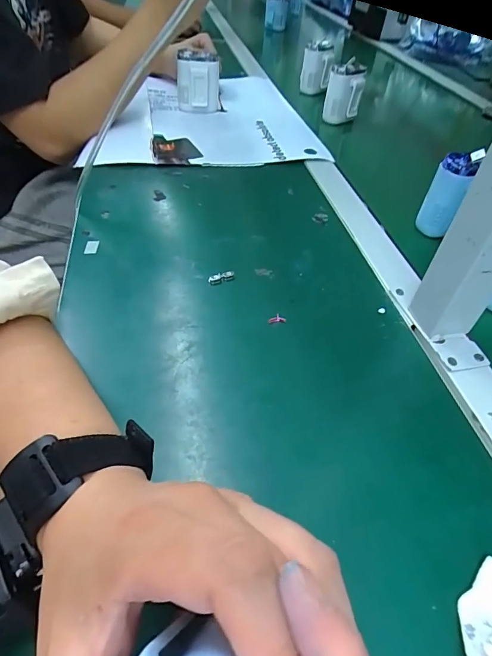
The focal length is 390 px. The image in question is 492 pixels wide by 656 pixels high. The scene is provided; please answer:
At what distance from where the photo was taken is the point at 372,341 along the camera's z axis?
332 mm

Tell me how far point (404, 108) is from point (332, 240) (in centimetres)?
100.3

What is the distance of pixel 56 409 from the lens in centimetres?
20.6

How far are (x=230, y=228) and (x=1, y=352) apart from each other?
0.27 meters

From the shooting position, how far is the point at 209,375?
11.58 inches

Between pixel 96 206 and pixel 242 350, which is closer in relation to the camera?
pixel 242 350

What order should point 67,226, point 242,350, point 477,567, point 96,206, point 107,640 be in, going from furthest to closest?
1. point 67,226
2. point 96,206
3. point 242,350
4. point 477,567
5. point 107,640

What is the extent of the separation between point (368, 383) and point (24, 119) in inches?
21.69

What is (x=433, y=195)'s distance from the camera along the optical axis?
1.406ft

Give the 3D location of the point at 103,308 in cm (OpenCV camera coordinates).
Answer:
(-12.4, -1.7, 34.1)

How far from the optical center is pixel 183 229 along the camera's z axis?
426mm

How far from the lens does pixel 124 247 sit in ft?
1.33

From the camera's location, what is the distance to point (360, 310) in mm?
354

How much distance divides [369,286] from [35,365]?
0.28 metres

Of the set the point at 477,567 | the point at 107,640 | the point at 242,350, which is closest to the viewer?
the point at 107,640

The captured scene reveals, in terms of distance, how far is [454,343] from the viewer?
0.33 meters

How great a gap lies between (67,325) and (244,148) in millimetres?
549

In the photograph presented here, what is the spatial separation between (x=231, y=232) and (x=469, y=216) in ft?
0.77

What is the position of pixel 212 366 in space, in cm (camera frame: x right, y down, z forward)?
(-2.6, 2.9, 30.0)

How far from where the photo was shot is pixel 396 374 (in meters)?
0.31

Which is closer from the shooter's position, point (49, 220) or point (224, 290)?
point (224, 290)

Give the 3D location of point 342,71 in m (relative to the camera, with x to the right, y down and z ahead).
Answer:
(0.151, -0.404, 0.619)

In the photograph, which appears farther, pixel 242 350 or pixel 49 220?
pixel 49 220
